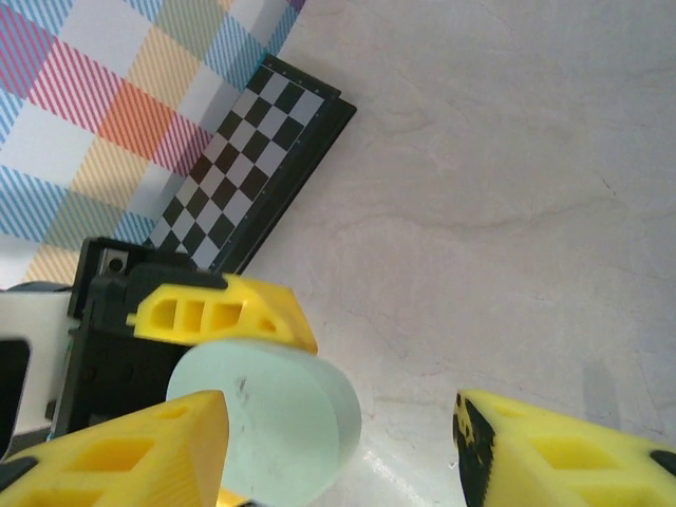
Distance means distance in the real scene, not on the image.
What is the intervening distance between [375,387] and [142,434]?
15.06 inches

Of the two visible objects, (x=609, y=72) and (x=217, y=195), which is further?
(x=217, y=195)

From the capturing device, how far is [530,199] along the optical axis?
393 millimetres

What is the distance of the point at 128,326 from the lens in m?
0.147

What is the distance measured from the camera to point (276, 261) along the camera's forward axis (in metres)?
0.551

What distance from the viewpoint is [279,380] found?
0.112 m

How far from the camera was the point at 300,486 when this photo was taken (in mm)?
107

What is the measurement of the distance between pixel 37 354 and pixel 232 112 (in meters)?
0.532

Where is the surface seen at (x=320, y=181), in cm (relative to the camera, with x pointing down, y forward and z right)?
(-9.7, 54.6, -1.6)

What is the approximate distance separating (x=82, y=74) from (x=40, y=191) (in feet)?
0.553

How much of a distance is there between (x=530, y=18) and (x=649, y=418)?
0.401 meters

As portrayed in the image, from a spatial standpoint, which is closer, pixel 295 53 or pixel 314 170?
pixel 314 170

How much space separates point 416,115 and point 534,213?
18.6cm

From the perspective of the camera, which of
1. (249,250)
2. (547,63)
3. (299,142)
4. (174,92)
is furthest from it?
(174,92)

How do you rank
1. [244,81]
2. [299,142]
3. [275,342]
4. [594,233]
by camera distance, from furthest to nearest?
[244,81] → [299,142] → [594,233] → [275,342]

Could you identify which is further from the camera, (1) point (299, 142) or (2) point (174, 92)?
(2) point (174, 92)

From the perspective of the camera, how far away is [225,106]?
708 mm

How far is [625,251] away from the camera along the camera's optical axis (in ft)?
1.115

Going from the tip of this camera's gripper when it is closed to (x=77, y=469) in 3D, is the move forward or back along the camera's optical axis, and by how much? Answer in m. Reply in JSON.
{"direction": "back", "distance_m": 0.029}

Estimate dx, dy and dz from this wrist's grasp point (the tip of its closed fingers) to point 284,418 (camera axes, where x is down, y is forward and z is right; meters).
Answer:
(0.008, 0.016, -0.014)

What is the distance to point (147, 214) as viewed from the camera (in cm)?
68.6

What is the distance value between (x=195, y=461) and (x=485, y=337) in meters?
0.353

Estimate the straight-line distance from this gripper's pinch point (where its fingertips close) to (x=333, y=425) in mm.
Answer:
15

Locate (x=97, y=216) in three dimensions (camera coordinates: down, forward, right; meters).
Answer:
(-0.060, 0.630, -0.360)

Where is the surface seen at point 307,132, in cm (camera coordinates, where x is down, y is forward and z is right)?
(-15.5, 52.4, -3.2)

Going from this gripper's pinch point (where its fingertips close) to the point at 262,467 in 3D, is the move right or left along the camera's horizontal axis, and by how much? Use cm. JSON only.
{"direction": "left", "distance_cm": 2.0}

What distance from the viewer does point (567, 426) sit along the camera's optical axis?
7.1 centimetres
